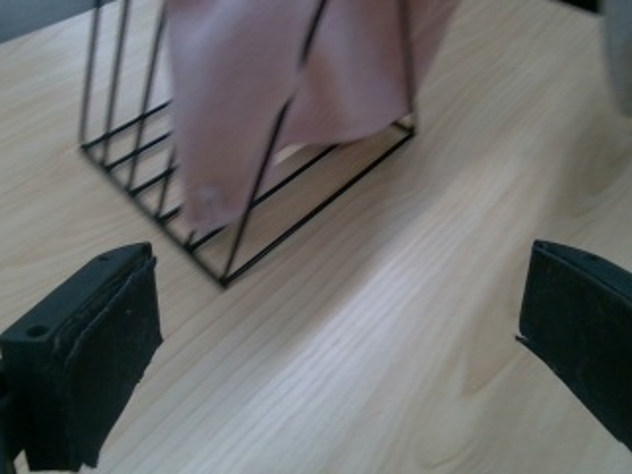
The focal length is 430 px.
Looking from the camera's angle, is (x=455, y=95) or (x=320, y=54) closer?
(x=320, y=54)

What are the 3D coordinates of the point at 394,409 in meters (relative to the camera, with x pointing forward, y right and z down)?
(0.210, 0.038, 0.084)

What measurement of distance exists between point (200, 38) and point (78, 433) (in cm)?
14.4

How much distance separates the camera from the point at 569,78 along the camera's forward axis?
394 millimetres

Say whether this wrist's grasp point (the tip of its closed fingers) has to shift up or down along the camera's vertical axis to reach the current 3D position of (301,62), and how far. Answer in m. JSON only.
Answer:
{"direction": "up", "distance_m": 0.079}

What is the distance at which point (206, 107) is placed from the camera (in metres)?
0.17

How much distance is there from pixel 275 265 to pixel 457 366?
0.370 feet

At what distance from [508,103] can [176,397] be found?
337mm

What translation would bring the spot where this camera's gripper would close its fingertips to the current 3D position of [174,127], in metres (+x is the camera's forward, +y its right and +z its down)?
(0.072, -0.066, -0.056)

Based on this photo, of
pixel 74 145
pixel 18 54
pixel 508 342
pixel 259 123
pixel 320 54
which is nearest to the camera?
pixel 259 123

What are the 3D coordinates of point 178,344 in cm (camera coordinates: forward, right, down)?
(22.0, -7.2, 5.6)

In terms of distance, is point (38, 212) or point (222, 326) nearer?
point (222, 326)

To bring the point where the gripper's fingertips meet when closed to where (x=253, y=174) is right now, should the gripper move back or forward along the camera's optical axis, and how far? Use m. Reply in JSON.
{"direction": "forward", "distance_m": 0.097}

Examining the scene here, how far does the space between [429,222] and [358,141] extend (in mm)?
85

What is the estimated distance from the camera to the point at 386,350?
22.7cm

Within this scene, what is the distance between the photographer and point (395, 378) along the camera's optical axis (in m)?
0.22

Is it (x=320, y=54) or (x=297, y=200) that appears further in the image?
(x=297, y=200)

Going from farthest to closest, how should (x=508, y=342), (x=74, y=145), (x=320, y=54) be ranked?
(x=74, y=145), (x=508, y=342), (x=320, y=54)

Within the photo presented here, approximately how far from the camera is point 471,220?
286 millimetres

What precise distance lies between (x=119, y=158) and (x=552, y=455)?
307 millimetres

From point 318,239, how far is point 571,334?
190 mm

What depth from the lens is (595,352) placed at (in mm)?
79

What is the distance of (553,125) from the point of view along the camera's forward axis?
1.151ft

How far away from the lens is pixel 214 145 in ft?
0.62

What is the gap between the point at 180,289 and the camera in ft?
0.79

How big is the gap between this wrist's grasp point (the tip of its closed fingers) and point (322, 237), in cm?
15.4

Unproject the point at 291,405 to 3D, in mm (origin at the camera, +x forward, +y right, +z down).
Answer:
(207, -12, 82)
